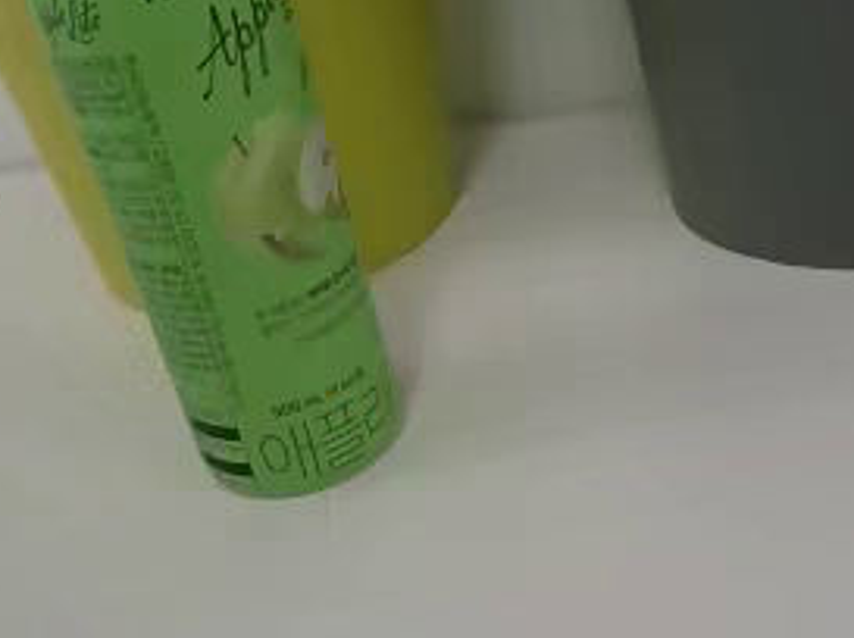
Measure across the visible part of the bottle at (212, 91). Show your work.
Physical size: about 6.0 cm
Edges: (81, 141), (304, 57)
Size in pixels = sqrt((304 - 81)^2 + (141 - 57)^2) = 238 px
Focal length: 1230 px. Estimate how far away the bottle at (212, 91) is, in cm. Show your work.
Distance = focal length * physical size / size in pixels = 1230 * 6.0 / 238 = 31.0 cm
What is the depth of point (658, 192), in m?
0.49
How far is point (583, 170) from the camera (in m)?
0.52
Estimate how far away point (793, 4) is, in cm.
36.4
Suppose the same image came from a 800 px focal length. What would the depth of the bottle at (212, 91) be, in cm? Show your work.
Distance = focal length * physical size / size in pixels = 800 * 6.0 / 238 = 20.2 cm
